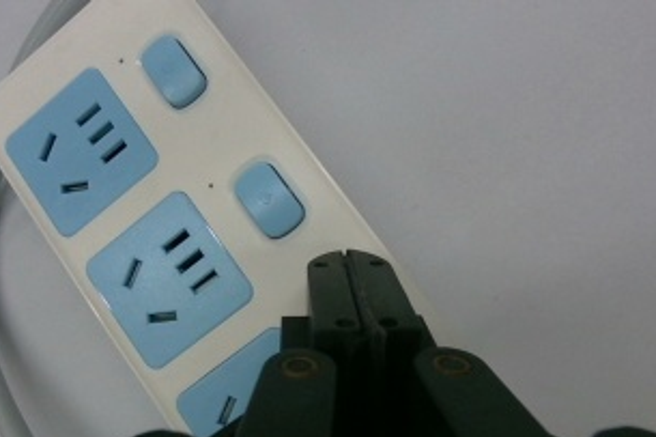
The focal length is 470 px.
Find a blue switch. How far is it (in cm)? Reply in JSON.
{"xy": [179, 80], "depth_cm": 11.7}
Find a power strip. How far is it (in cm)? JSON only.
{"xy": [186, 201], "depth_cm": 11.7}
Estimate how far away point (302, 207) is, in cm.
11.2
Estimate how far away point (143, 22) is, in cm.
12.1
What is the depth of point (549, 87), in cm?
13.2
